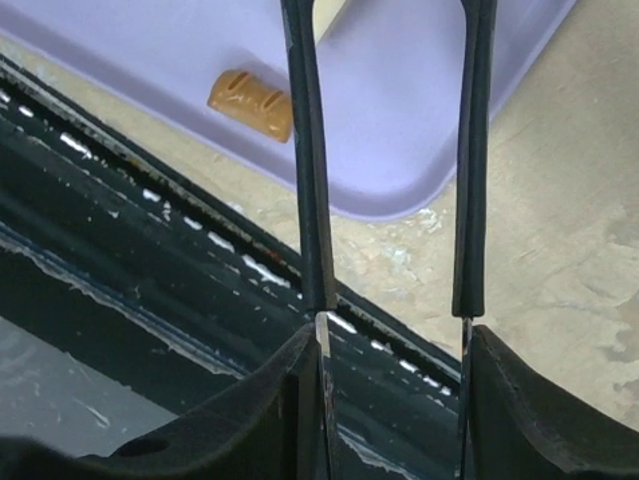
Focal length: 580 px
With respect to the fingers, the lilac tray at <158, 12> is located on the left.
